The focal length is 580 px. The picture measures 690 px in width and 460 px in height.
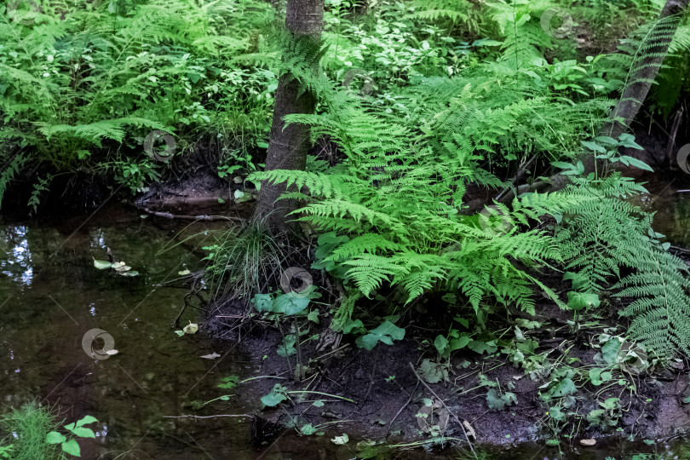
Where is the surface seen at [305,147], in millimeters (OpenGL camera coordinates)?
(-265, 550, -3871)

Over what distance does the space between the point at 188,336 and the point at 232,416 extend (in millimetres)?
844

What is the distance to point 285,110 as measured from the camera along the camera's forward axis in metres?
3.73

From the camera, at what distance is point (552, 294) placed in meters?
3.02

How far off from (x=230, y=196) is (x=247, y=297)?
5.51ft

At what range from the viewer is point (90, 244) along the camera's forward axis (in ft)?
15.4

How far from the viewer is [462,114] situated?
3670mm

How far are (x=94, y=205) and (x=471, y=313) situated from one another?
360 cm

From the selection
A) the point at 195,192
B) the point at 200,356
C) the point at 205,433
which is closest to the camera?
the point at 205,433

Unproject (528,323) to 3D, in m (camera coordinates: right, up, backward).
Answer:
(1.06, -0.54, -3.36)

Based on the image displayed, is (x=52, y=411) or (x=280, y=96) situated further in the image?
(x=280, y=96)

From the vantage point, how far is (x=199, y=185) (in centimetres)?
540

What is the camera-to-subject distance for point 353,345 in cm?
334

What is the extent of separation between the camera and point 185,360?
3.47 m

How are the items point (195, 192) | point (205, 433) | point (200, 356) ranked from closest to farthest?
point (205, 433)
point (200, 356)
point (195, 192)

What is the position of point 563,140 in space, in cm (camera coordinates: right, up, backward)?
(162, 67, -430)

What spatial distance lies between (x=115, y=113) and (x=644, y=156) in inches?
200

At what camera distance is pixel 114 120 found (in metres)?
4.93

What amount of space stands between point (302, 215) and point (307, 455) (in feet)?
5.35

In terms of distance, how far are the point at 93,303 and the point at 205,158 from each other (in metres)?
1.94

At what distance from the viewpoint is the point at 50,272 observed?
4.30 m

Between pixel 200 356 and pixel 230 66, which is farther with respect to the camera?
pixel 230 66

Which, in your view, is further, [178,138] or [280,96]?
[178,138]
